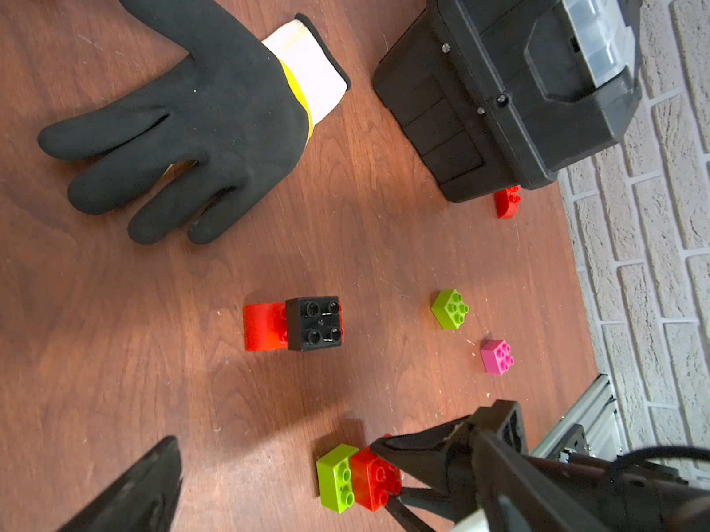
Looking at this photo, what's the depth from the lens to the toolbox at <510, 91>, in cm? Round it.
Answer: Close to 29 cm.
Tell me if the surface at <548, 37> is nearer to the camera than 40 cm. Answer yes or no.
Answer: yes
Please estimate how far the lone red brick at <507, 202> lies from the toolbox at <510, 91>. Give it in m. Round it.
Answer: About 0.22 m, straight-line.
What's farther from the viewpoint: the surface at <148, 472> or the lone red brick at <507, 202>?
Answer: It would be the lone red brick at <507, 202>.
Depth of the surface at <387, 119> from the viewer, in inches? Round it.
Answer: Depth: 14 in.
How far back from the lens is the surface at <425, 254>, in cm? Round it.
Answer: Roughly 36 cm from the viewpoint.
